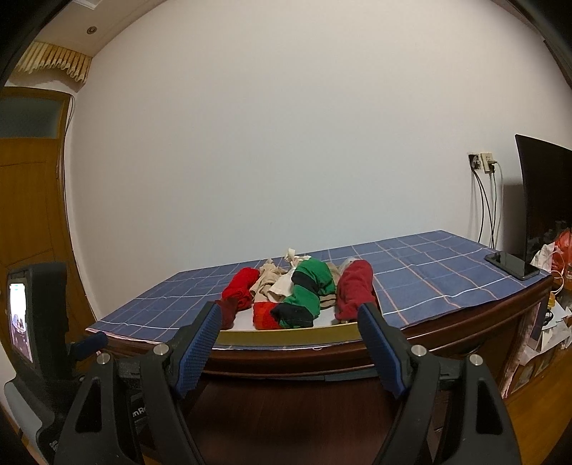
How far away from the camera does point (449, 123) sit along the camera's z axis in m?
0.607

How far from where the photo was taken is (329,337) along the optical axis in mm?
282

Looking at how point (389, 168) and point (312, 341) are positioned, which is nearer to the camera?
point (312, 341)

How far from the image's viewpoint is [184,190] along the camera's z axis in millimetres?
826

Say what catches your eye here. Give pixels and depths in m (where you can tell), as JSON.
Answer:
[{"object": "dark monitor", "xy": [543, 200]}, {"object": "small screen", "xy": [21, 315]}, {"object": "tray", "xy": [286, 335], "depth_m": 0.292}, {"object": "black phone", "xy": [512, 265]}]

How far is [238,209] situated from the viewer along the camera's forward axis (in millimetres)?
825

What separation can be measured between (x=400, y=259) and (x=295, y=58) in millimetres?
818

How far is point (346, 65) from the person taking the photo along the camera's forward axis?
61.4cm

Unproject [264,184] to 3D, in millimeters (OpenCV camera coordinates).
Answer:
(-93, -222, 789)

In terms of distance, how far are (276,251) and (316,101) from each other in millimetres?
597

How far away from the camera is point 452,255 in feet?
1.531

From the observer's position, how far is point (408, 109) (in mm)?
628

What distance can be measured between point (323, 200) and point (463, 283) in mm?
556

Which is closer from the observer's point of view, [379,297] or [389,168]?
[379,297]

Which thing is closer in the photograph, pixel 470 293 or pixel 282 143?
pixel 470 293

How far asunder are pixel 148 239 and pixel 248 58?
92.5 cm

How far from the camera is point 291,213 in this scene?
80.4 centimetres

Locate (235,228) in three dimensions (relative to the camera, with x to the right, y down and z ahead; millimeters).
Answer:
(-212, -61, 844)
